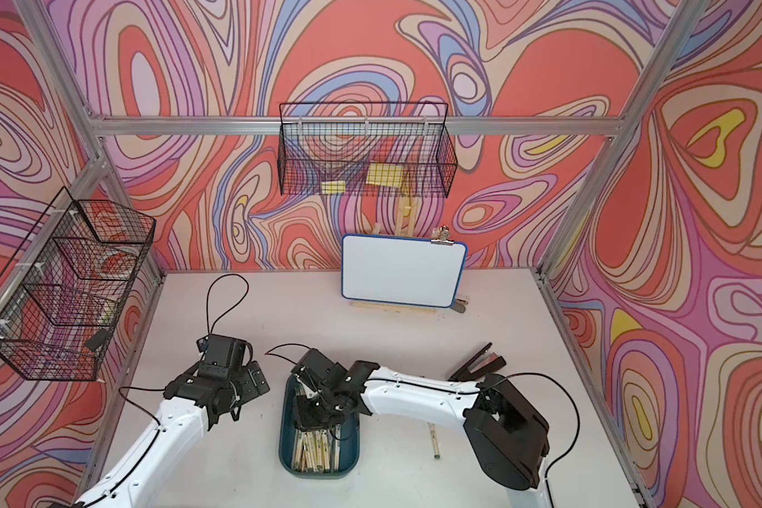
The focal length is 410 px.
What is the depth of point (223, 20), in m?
0.781
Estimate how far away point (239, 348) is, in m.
0.681
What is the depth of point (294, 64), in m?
0.841
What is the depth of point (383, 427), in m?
0.913
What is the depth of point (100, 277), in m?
0.843
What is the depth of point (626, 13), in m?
0.768
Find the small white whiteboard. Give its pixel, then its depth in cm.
(410, 270), 99.9 cm
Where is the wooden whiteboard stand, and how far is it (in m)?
(405, 217), 0.936 m
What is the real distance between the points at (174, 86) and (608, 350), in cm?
116.6
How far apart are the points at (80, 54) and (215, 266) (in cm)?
59.6
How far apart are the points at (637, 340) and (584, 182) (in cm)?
41.7
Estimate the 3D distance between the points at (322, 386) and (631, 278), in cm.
74.4
